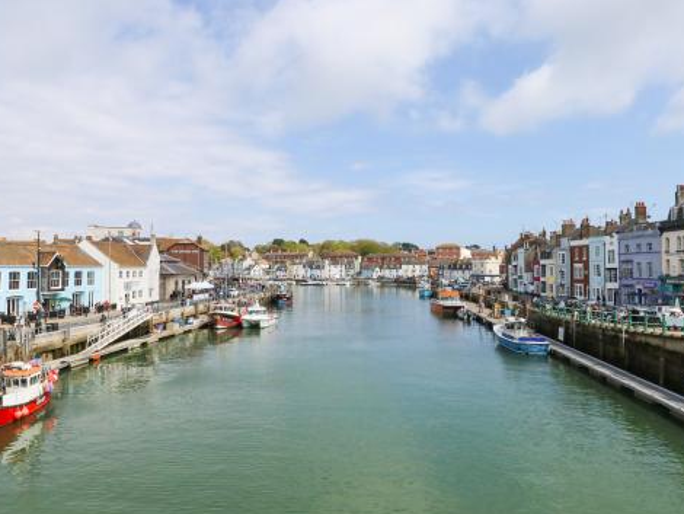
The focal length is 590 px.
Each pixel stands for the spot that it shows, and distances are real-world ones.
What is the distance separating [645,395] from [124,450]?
1086 inches

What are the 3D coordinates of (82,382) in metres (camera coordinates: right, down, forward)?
(-18.07, 8.70, 39.84)

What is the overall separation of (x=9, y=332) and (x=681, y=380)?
43.6 metres

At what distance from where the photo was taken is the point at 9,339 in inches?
1551

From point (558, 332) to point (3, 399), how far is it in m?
49.0

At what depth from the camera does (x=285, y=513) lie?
1935 cm

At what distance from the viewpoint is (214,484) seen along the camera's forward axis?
2167 centimetres

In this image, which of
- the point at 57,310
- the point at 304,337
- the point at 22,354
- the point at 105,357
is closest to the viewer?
the point at 22,354

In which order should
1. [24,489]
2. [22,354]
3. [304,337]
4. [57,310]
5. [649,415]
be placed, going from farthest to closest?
[304,337] > [57,310] > [22,354] > [649,415] > [24,489]

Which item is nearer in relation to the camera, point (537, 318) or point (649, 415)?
point (649, 415)

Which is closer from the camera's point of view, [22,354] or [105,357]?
[22,354]

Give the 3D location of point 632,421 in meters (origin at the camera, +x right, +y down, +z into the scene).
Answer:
(14.76, 8.43, 31.12)

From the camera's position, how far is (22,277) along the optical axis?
2081 inches

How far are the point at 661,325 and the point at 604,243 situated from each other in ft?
135

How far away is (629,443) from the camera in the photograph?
2757 cm

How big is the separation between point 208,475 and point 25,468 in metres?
7.81

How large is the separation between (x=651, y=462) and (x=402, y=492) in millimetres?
11195

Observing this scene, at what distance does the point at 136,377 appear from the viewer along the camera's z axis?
41.8 metres

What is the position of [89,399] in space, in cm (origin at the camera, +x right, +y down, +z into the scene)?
(-1536, 867, 3485)

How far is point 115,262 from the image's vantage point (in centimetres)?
7240

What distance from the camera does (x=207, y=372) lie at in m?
45.4

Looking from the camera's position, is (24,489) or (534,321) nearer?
(24,489)

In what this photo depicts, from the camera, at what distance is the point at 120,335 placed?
5442 cm
